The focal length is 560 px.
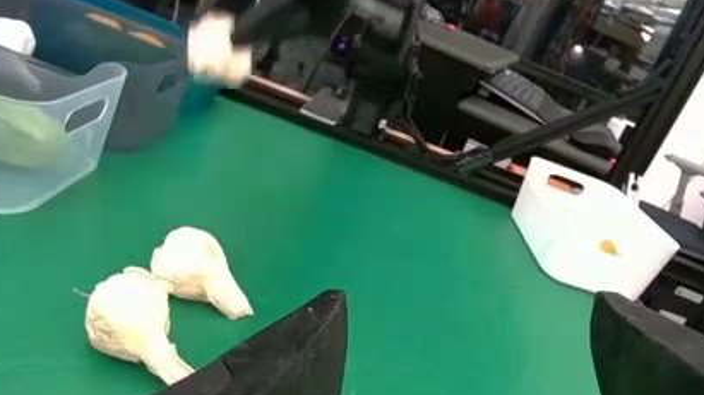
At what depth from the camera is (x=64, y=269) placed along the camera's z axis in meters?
0.356

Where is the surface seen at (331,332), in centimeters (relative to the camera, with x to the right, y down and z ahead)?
(-0.3, 2.2, 9.2)

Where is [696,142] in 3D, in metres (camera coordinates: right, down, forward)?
(1.962, -0.316, 2.963)

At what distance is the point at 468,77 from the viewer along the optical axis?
1.077 m

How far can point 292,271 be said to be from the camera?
43.7 centimetres

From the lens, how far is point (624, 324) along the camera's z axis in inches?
3.33

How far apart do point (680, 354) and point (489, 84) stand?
3.712 ft

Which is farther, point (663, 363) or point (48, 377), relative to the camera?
point (48, 377)

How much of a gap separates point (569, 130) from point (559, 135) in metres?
0.016

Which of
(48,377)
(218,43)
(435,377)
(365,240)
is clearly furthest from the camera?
(365,240)

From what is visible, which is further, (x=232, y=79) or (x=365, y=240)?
(x=365, y=240)

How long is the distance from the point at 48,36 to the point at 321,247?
379 mm

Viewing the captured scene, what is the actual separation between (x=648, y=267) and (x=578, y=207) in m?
0.151

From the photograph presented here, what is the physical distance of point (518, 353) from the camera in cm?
43.3

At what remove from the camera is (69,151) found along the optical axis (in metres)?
0.414

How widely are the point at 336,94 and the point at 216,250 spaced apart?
58.7 centimetres

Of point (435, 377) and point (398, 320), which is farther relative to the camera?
point (398, 320)

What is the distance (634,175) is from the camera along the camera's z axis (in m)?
0.758

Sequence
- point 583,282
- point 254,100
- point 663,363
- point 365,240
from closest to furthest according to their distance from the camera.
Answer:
1. point 663,363
2. point 365,240
3. point 583,282
4. point 254,100

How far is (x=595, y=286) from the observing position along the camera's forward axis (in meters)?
0.587

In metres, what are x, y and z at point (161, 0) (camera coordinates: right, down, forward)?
(-0.776, -0.812, 2.440)

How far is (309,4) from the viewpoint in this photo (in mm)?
345

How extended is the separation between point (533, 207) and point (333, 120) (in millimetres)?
306
